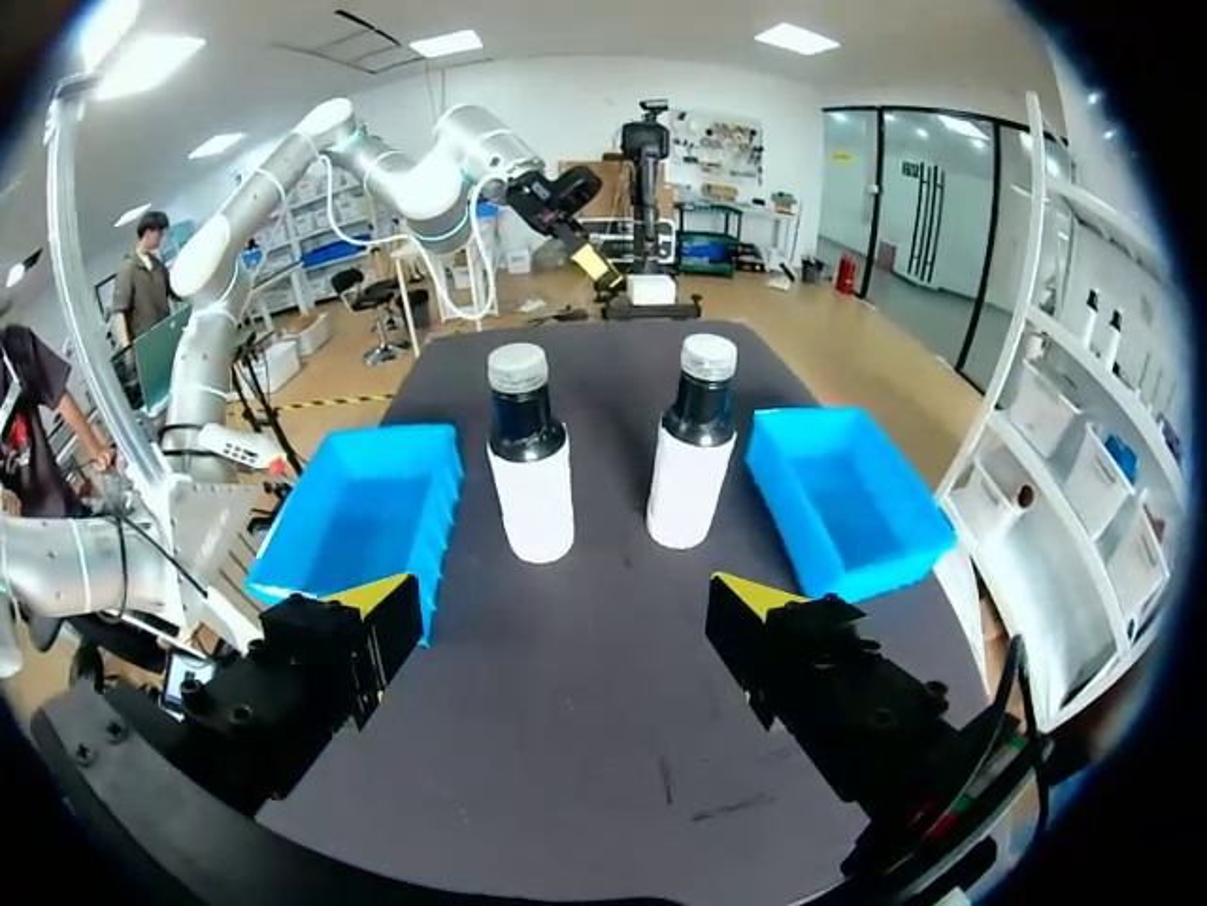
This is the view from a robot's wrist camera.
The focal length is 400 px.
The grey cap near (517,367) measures 40 mm across.
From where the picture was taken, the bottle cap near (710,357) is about 260 mm away.
